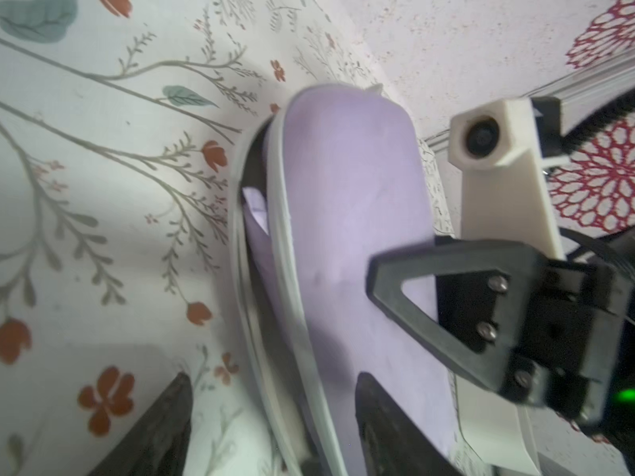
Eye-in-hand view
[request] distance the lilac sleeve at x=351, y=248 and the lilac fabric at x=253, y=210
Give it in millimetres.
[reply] 41 millimetres.
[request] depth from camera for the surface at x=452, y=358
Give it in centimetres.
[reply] 11.9 centimetres.
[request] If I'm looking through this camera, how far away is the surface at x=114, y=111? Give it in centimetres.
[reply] 9.2 centimetres.
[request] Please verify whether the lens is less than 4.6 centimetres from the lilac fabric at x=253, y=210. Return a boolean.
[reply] False
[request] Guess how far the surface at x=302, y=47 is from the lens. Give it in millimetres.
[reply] 234 millimetres.
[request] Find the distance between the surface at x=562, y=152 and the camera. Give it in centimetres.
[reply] 14.7 centimetres.
